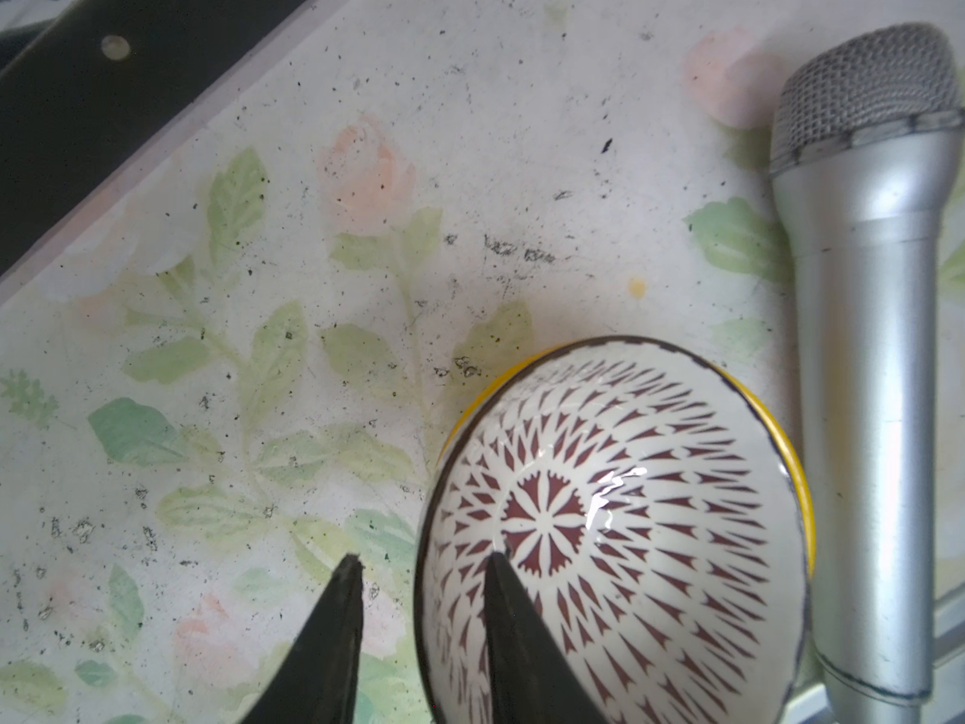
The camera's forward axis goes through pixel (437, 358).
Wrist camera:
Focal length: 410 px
Where would the silver microphone be in the camera's coordinate system (x right, y up, z backward)? Give x, y, z in mm.
(138, 64, -125)
